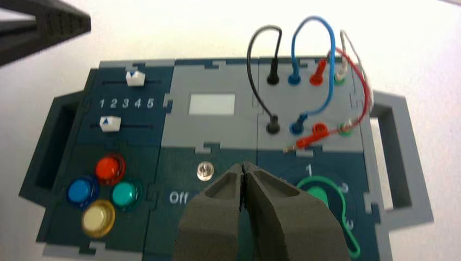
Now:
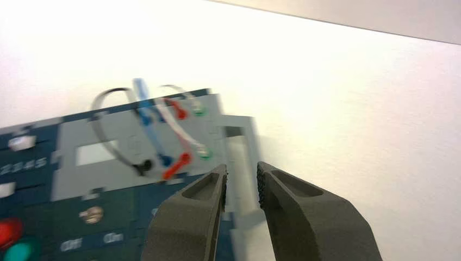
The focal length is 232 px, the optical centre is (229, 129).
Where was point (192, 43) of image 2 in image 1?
[304, 12]
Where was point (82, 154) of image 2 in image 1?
[196, 102]
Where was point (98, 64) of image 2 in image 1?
[198, 18]
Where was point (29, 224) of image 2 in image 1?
[135, 165]
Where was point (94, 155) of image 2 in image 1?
[210, 106]
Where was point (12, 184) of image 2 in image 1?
[120, 120]
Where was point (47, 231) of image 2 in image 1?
[153, 176]
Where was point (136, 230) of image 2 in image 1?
hidden
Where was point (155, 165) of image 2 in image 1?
[282, 130]
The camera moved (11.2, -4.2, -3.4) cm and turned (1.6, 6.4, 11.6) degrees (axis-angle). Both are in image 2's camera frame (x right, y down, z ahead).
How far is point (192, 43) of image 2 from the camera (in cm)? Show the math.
In image 1: (304, 12)
Lens distortion: small
Corrected for the turn = (304, 12) rotated by (-1.6, -6.4, -11.6) degrees = (252, 13)
Parallax in x = 252 − 192 = 60 px
Pixels from centre = 252 − 229 = 23 px
Depth = (focal length × move right − pixels from centre × move ahead) / parallax = (232 × 11.2 − 23 × (-3.4)) / 60 = (2598.4 − (-78.2)) / 60 = 2676.6 / 60 = 44.6 cm
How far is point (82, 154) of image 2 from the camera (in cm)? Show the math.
In image 1: (196, 102)
Lens distortion: small
Corrected for the turn = (196, 102) rotated by (-1.6, -6.4, -11.6) degrees = (165, 118)
Parallax in x = 165 − 82 = 83 px
Pixels from centre = 165 − 229 = -64 px
Depth = (focal length × move right − pixels from centre × move ahead) / parallax = (232 × 11.2 − (-64) × (-3.4)) / 83 = (2598.4 − 217.6) / 83 = 2380.8 / 83 = 28.7 cm
